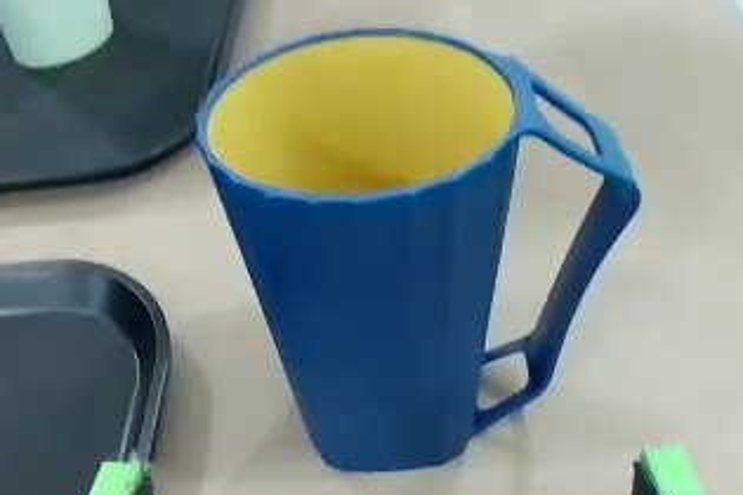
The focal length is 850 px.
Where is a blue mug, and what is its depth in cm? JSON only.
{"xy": [357, 144], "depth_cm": 24.8}
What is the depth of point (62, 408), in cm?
27.8
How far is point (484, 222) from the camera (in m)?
0.193
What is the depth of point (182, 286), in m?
0.326
